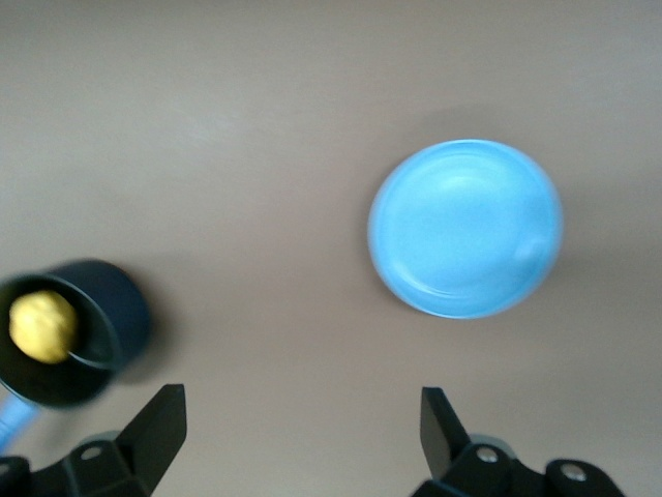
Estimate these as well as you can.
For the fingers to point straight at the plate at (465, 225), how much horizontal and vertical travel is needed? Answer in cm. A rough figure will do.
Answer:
Right: 16 centimetres / up: 5 centimetres
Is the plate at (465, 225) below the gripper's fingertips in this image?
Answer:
No
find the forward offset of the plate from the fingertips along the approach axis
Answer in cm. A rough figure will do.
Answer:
Roughly 30 centimetres
